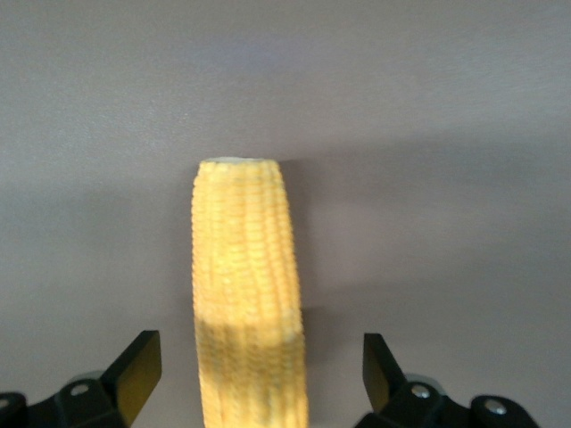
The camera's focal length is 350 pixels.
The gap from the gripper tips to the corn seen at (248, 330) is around 3.4 centimetres.
